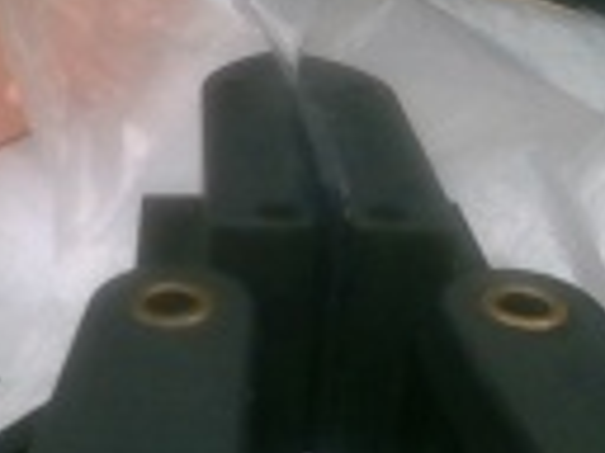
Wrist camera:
how far away is the point at <276, 87> from the camera in this shot
Reply in plain English.
Answer:
Estimated at 112 mm.
Kindly provide the distance between the point at <96, 360> and the point at <342, 257>. Reply in plain English.
Answer:
Looks like 22 mm.
How far from the point at <361, 299> is the point at <276, 87>? Reply in plain English.
Answer:
About 39 mm apart.
